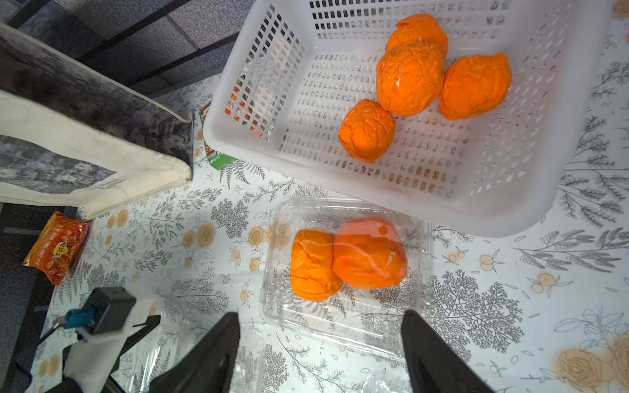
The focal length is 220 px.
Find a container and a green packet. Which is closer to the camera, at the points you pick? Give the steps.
Container: pixel (357, 320), depth ≈ 26.0 cm
Green packet: pixel (217, 160), depth ≈ 40.3 cm
Compare the depths: 26.0 < 40.3
Closer: container
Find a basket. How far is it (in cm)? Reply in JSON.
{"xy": [470, 175], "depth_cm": 24.5}
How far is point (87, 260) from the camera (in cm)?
49.3
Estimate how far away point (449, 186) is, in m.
0.26
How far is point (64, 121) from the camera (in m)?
0.28
